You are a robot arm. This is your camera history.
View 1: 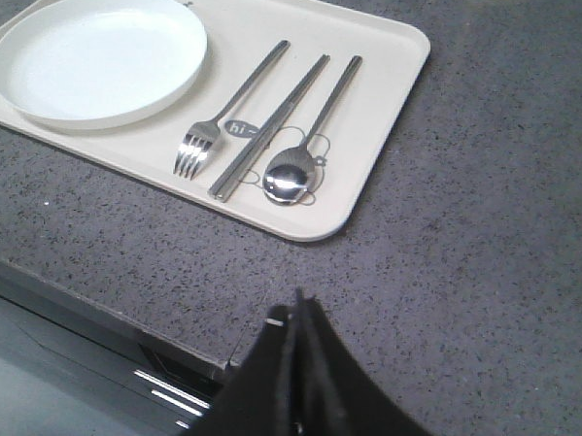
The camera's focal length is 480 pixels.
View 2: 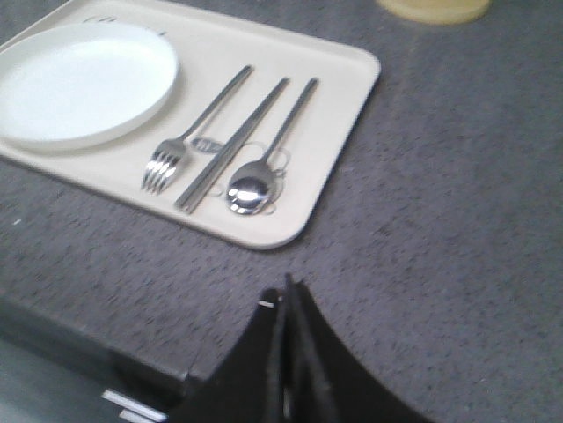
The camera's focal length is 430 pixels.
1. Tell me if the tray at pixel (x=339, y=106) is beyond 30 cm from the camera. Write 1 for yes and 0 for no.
1
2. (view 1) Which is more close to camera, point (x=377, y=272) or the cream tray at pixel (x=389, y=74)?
point (x=377, y=272)
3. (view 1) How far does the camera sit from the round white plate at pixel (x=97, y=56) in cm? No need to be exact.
44
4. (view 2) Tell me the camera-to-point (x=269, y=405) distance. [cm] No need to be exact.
6
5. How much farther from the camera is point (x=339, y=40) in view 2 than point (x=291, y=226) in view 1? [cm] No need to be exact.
17
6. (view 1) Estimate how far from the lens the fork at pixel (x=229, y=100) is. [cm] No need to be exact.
40
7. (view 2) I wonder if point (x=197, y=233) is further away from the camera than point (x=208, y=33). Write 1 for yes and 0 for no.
0
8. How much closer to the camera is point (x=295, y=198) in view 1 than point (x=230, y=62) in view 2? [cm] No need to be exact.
12
